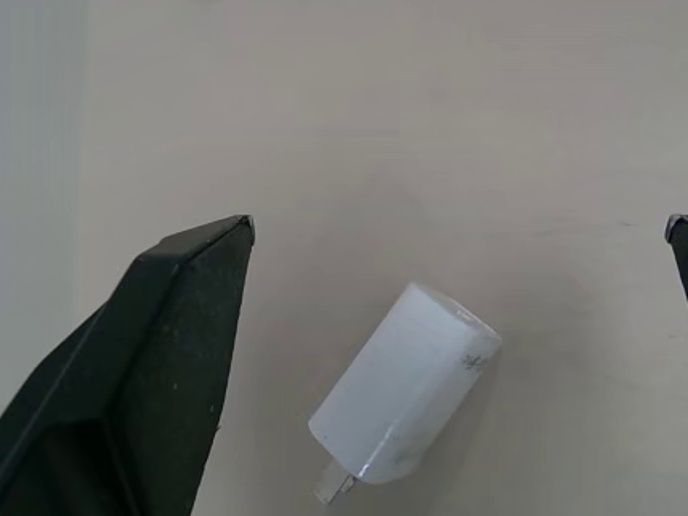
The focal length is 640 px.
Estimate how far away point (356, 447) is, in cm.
13.8
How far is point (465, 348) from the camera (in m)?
0.136
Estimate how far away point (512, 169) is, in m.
0.175
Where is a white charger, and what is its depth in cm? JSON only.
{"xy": [403, 404], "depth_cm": 13.7}
